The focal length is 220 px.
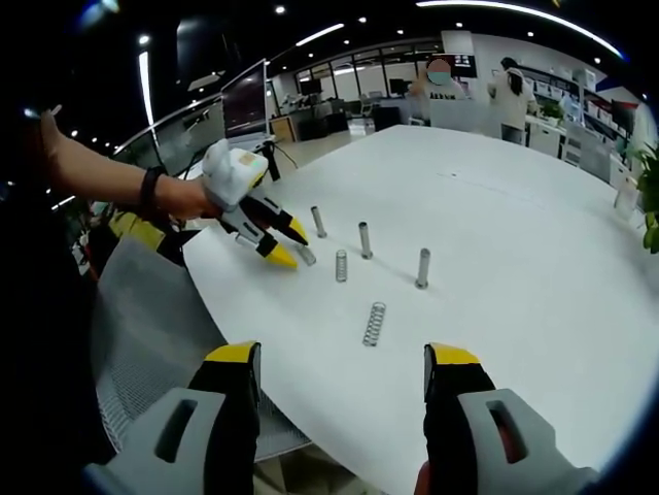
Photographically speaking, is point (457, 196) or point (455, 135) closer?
point (457, 196)

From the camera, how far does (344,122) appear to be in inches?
179.03

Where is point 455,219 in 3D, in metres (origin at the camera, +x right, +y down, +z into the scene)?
(0.211, -0.059, 0.349)

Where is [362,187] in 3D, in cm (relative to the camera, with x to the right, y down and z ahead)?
(6.0, -15.5, 50.4)

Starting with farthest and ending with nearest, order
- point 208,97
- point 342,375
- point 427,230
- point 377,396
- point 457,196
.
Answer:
point 208,97 → point 457,196 → point 427,230 → point 342,375 → point 377,396

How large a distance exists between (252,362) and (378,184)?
19.26 inches

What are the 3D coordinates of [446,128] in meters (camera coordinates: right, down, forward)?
(0.623, -0.709, 0.995)

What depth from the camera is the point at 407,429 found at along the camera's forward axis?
14.3 cm

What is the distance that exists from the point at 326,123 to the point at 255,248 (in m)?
5.13

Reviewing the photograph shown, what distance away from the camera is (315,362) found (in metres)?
0.22

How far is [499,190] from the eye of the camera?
396mm

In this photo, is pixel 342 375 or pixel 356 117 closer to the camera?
pixel 342 375

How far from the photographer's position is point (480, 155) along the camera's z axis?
22.50 inches

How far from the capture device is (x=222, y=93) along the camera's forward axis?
581mm

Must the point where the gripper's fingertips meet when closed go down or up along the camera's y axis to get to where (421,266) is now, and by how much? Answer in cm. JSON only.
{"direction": "up", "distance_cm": 4.5}

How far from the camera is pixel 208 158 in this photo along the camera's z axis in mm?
200

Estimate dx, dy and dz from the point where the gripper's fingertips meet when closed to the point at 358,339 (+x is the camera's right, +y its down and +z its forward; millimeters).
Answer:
(19, 36, 103)

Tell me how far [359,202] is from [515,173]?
48.7 cm

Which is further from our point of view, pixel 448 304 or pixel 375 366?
pixel 448 304

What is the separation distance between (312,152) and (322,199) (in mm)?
3601

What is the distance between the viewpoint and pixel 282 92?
4506 millimetres

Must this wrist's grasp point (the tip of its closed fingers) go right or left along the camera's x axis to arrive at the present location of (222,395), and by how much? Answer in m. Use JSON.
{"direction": "left", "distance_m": 0.045}

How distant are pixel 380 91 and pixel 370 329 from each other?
5.93 m

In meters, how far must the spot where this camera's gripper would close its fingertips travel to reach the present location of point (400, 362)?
0.11

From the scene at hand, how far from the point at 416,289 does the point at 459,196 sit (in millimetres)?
267

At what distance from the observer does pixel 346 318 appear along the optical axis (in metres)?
0.25

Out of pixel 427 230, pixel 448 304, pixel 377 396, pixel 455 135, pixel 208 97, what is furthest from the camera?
pixel 208 97
